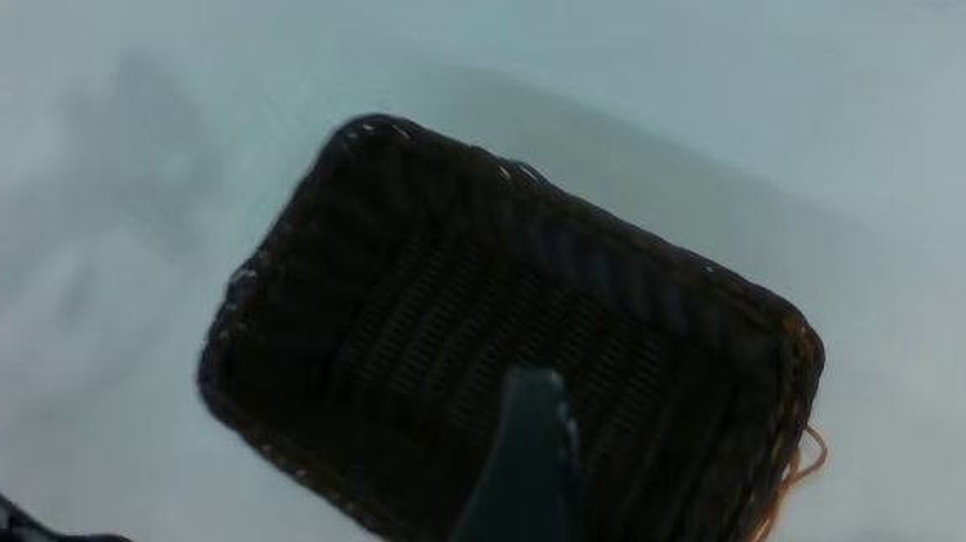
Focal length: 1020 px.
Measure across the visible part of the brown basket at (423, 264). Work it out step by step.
Physical size: about 30.4 cm
Edges: (256, 250), (763, 512)
Apparent size = sqrt((763 - 256)^2 + (512 - 250)^2) = 571 px
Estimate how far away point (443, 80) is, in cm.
75.7
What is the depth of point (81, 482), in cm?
72.4
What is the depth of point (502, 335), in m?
0.651
